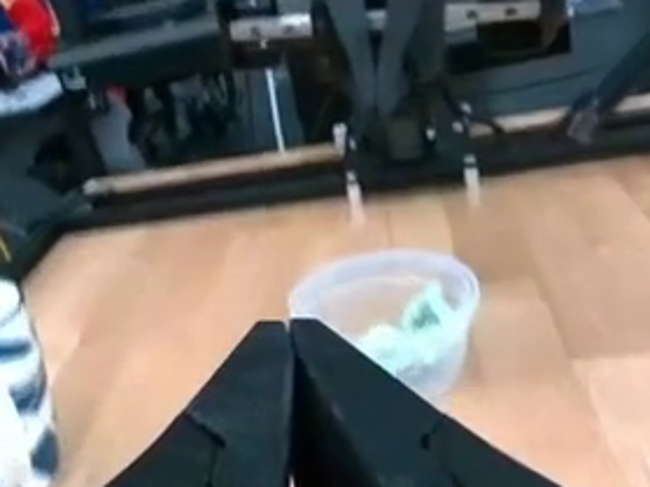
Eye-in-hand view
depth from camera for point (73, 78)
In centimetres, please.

about 109.9 centimetres

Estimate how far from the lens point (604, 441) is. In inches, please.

about 15.3 inches

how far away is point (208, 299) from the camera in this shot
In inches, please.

about 23.2 inches

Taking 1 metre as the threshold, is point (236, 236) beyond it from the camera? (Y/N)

N

